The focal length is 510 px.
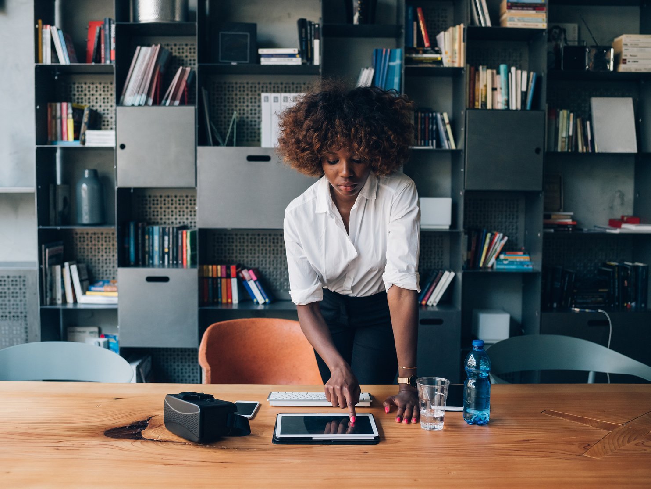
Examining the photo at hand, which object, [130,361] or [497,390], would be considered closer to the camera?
[497,390]

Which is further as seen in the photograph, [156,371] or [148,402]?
[156,371]

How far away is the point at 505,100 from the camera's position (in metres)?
2.98

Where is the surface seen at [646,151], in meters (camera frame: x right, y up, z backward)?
(1.89, 0.55, -3.09)

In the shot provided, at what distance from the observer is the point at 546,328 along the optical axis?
2991 millimetres

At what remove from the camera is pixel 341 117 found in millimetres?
1479

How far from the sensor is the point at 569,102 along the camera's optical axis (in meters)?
3.24

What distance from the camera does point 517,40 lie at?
316 centimetres

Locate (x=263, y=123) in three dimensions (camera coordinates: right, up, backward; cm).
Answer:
(-35, 68, -289)

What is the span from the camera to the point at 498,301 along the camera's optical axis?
3.33 metres

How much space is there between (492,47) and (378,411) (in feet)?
8.76

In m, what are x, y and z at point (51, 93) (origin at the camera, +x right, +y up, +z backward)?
(-1.64, 0.90, -3.04)

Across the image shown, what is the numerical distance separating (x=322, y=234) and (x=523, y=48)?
2308mm

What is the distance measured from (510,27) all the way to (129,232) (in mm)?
2455

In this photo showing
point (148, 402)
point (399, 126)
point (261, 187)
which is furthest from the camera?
point (261, 187)

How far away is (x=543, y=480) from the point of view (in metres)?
0.94

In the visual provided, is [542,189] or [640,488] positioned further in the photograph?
[542,189]

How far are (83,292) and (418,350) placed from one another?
1.99 meters

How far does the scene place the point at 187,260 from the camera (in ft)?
9.89

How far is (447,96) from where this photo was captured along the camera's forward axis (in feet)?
10.5

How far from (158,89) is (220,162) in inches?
22.4

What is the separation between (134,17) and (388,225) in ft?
7.09

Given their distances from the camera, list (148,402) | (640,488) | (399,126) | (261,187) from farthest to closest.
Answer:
(261,187) > (399,126) > (148,402) > (640,488)
